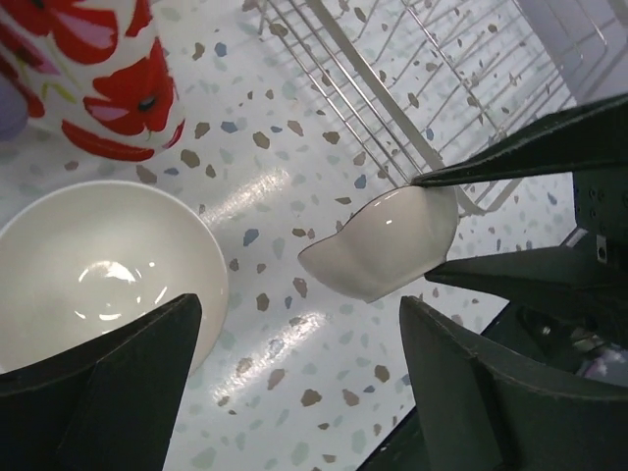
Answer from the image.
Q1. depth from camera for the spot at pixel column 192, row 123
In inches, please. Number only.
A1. 13.8

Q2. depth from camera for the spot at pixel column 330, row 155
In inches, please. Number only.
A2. 15.7

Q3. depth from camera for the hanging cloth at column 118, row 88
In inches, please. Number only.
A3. 6.9

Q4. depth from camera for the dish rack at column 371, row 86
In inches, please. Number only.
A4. 12.1

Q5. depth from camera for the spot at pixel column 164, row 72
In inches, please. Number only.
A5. 7.7

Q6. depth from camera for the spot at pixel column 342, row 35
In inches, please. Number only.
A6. 11.7

